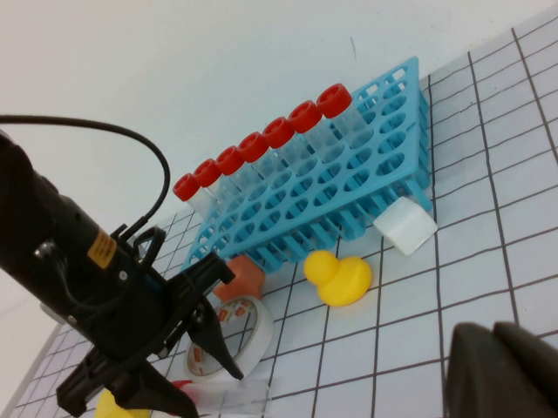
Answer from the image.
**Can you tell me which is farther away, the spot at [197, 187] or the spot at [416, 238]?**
That's the spot at [197, 187].

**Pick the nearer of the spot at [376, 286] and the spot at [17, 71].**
The spot at [376, 286] is closer to the camera.

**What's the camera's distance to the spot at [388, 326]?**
It's about 0.365 metres away.

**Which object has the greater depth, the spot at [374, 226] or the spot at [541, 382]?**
The spot at [374, 226] is more distant.

